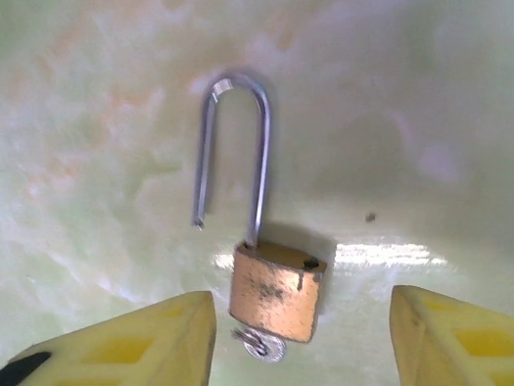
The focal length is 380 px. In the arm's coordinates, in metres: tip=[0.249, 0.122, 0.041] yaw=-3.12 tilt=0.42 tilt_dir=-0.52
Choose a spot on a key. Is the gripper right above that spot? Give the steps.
Key: pixel (261, 345)
Where the gripper would land: (337, 248)
Gap right in the image ≈ -0.028 m
Gap up in the image ≈ -0.040 m
Image right, in the arm's axes = (cos(yaw), sin(yaw)) = (cos(-3.12), sin(-3.12)) = (-1.000, -0.022)
Image up, in the arm's axes = (-sin(yaw), cos(yaw)) = (0.022, -1.000)
Move = gap right × image right + gap up × image up = -0.028 × (-1.000, -0.022) + (-0.040) × (0.022, -1.000) = (0.027, 0.041) m
Goal = tip + move = (0.249, 0.122) + (0.027, 0.041) = (0.276, 0.163) m
Distance to move = √(0.027² + 0.041²) = 0.049 m
Lined up (within 0.02 m)? 0.049 ≥ 0.02, so no
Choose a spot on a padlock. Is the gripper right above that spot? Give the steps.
Padlock: pixel (276, 289)
Where the gripper would land: (337, 248)
Gap right in the image ≈ -0.016 m
Gap up in the image ≈ -0.011 m
Image right, in the arm's axes = (cos(yaw), sin(yaw)) = (cos(-3.12), sin(-3.12)) = (-1.000, -0.022)
Image up, in the arm's axes = (-sin(yaw), cos(yaw)) = (0.022, -1.000)
Move = gap right × image right + gap up × image up = -0.016 × (-1.000, -0.022) + (-0.011) × (0.022, -1.000) = (0.016, 0.011) m
Goal = tip + move = (0.249, 0.122) + (0.016, 0.011) = (0.265, 0.133) m
Distance to move = √(0.016² + 0.011²) = 0.019 m
Lined up (within 0.02 m)? 0.019 < 0.02, so yes
